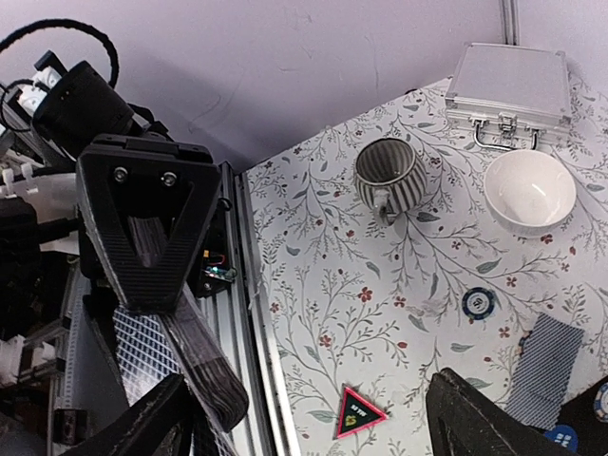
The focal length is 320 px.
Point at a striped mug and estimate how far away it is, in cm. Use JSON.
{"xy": [376, 163], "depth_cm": 44.0}
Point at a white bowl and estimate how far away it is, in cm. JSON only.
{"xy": [530, 189], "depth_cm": 34.8}
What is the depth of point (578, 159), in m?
0.36
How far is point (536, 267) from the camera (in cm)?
32.0
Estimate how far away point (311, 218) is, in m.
0.51
